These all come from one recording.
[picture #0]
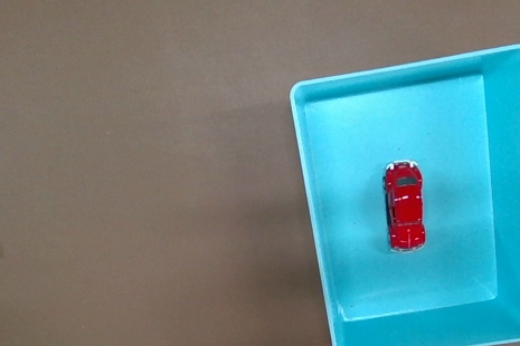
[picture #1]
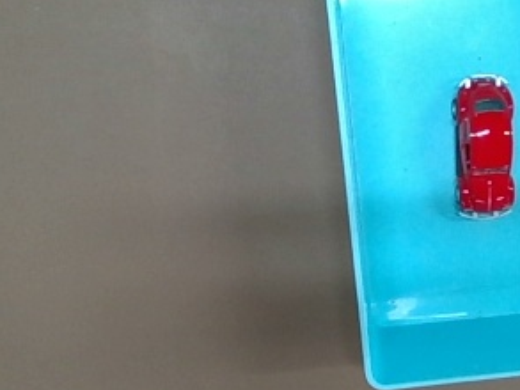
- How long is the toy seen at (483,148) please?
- 4.3 inches
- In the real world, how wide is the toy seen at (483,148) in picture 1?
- 1.6 inches
